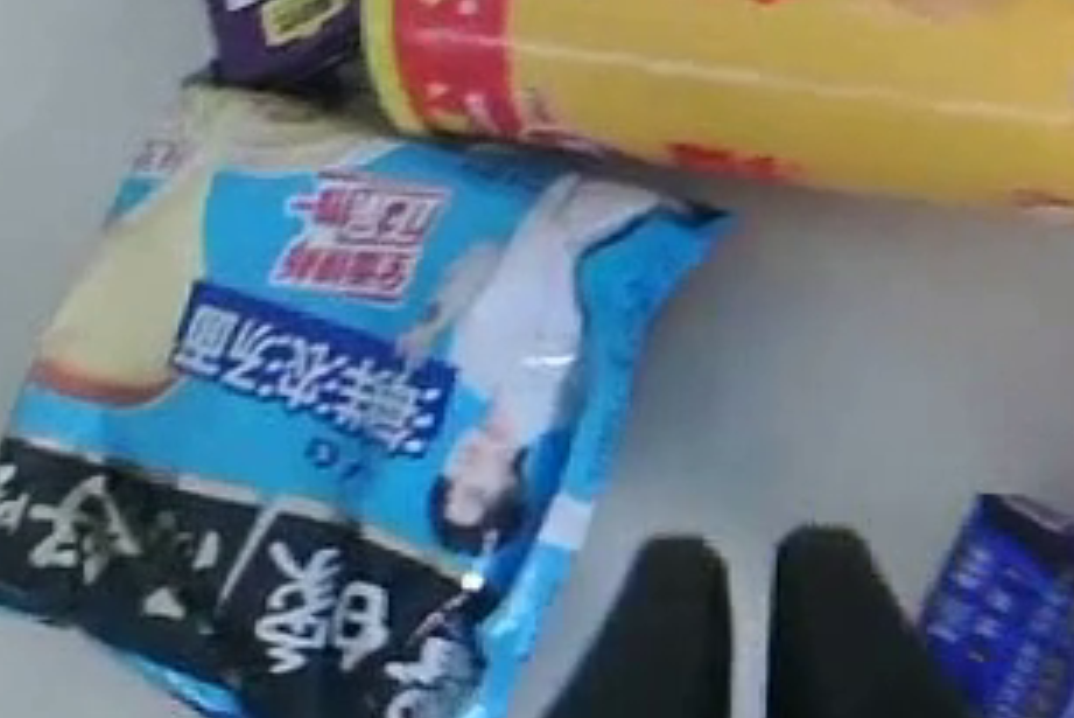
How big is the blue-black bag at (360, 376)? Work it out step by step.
Physical size ≈ 13.5 cm
Endpoints: (182, 701), (484, 152)
Apparent size = √((484 - 182)² + (701 - 152)²) = 627 px
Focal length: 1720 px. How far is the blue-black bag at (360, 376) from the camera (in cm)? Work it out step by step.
Depth = focal length × physical size / apparent size = 1720 × 13.5 / 627 = 37.0 cm
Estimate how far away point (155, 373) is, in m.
0.396
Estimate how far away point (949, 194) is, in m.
0.350
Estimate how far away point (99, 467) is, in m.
0.394
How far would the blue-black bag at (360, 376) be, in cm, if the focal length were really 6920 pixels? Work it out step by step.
Depth = focal length × physical size / apparent size = 6920 × 13.5 / 627 = 149.0 cm
